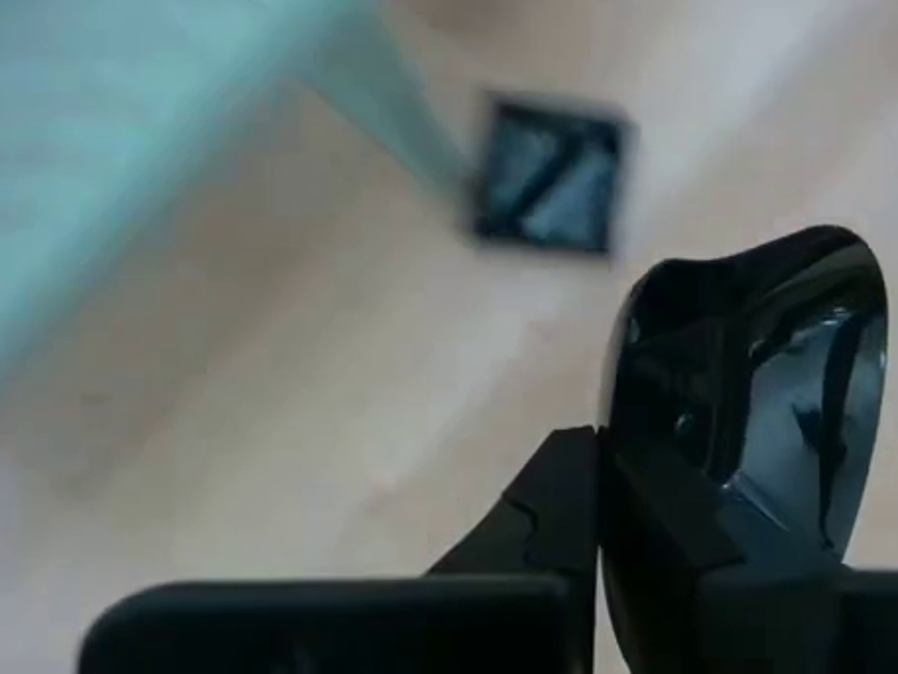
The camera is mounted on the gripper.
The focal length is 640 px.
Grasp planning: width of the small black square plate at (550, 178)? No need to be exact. Approx. 6 cm.
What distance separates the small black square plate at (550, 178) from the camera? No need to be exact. Approx. 26 cm.
